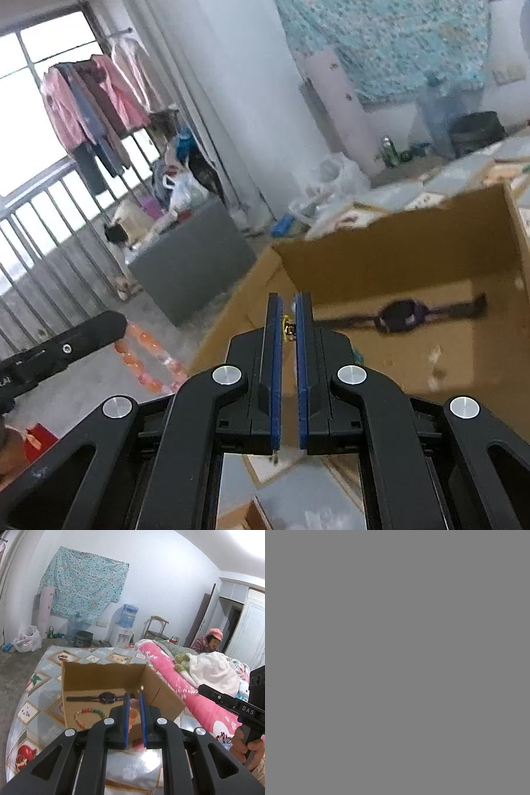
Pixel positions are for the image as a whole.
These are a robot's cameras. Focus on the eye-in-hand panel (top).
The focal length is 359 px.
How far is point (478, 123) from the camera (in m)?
1.490
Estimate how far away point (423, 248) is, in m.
0.376
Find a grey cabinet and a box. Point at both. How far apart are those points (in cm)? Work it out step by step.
Grey cabinet: at (192, 266), depth ≈ 161.1 cm
Box: at (401, 255), depth ≈ 39.0 cm
Offset across the image ≈ 62.8 cm
Depth offset = 161.1 − 39.0 = 122.1 cm
Straight-line distance = √(offset across the image² + depth offset²) = √(62.8² + 122.1²) = 137.3 cm
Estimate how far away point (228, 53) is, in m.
1.677
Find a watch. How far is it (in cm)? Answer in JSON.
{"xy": [401, 316], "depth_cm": 36.4}
